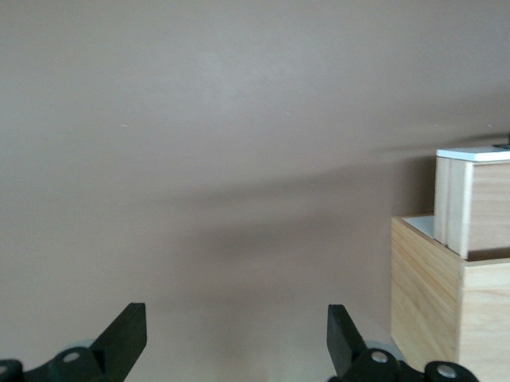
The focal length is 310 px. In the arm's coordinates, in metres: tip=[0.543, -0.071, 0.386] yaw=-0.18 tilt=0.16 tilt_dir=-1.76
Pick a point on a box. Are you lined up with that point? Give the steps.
Box: at (450, 300)
Going straight down, the gripper lands at: (251, 175)
Offset right in the picture ≈ 0.262 m
Offset up in the picture ≈ -0.137 m
Picture right, in the arm's axes = (cos(yaw), sin(yaw)) = (cos(-0.18), sin(-0.18)) = (0.984, -0.179)
Picture up, in the arm's axes = (-sin(yaw), cos(yaw)) = (0.179, 0.984)
Move = offset right × picture right + offset up × picture up = 0.262 × (0.984, -0.179) + (-0.137) × (0.179, 0.984) = (0.233, -0.182) m
Target = tip + move = (0.543, -0.071) + (0.233, -0.182) = (0.776, -0.253) m
Distance to move = √(0.233² + (-0.182)²) = 0.296 m
Lined up (within 0.02 m)? 0.296 ≥ 0.02, so no
